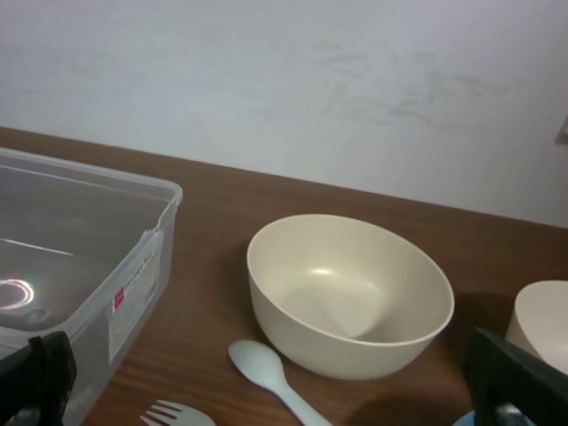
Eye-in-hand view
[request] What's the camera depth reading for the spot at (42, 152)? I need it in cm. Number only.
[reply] 58.0
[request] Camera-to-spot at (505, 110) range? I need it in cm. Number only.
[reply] 56.6
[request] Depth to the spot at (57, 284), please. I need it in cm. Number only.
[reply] 33.3
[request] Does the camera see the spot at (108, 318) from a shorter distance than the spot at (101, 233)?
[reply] Yes.
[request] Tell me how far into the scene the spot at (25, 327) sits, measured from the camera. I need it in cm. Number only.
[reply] 28.8
